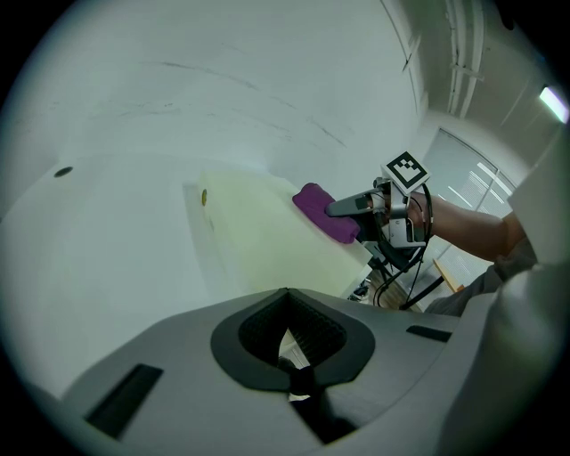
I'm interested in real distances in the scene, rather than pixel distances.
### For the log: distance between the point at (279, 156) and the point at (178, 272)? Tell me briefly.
Around 63.6 centimeters, point to point.

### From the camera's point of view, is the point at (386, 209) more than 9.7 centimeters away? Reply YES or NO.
YES.

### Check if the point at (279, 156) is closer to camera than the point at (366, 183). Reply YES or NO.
YES.

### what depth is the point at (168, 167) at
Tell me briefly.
Close to 29.8 centimeters.

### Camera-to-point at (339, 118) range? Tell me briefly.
Somewhere near 63.2 centimeters.

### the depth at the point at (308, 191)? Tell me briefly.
Around 28.0 centimeters.

